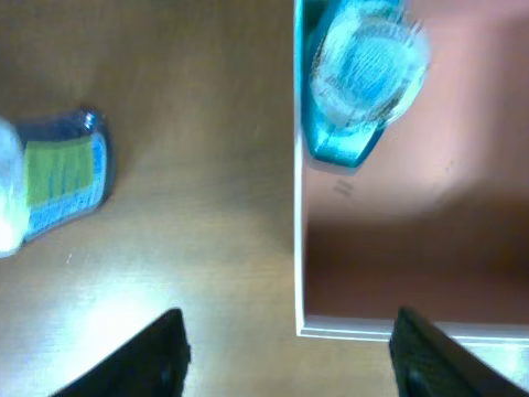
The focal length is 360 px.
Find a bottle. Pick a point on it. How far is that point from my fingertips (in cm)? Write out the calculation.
Where the fingertips would meet: pixel (289, 326), depth ~ 9.5 cm
Bottle: pixel (25, 171), depth ~ 20.6 cm
Forward = object depth - fingertip depth = 20.6 - 9.5 = 11.1 cm
Right of the fingertips ~ -15.4 cm
Down from the fingertips ~ -5.0 cm
Distance = sqrt(forward**2 + right**2 + down**2) = sqrt(11.1**2 + (-15.4)**2 + (-5.0)**2) = 19.6 cm
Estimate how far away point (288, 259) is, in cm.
30.7
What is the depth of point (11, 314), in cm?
35.1
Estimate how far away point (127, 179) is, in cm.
30.2
